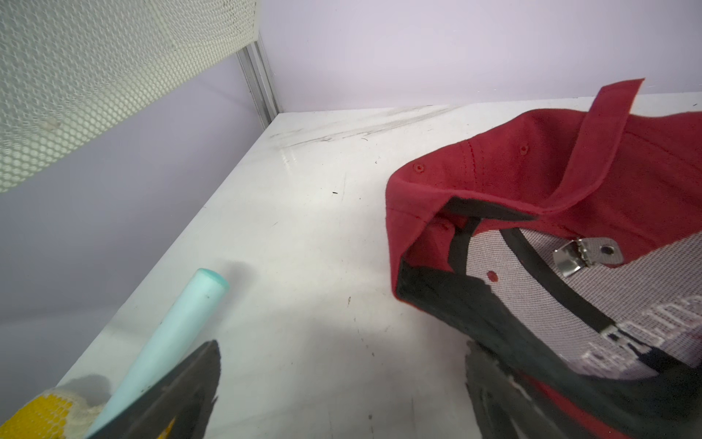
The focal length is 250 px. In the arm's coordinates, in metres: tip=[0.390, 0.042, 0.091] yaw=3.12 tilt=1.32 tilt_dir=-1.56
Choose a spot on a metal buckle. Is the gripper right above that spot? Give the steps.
Metal buckle: pixel (586, 252)
Where the gripper would land: (363, 406)
Gap right in the picture ~ 0.151 m
Gap up in the picture ~ 0.066 m
Picture right, in the arm's axes = (cos(yaw), sin(yaw)) = (cos(3.12), sin(3.12)) = (-1.000, 0.022)
Picture up, in the arm's axes = (-sin(yaw), cos(yaw)) = (-0.022, -1.000)
Move = gap right * picture right + gap up * picture up = 0.151 * (-1.000, 0.022) + 0.066 * (-0.022, -1.000) = (-0.152, -0.063) m
New position = tip + move = (0.390, 0.042) + (-0.152, -0.063) = (0.238, -0.021) m
Length of the move = sqrt((-0.152)**2 + (-0.063)**2) = 0.165 m
Lined up (within 0.02 m)? 0.165 >= 0.02, so no
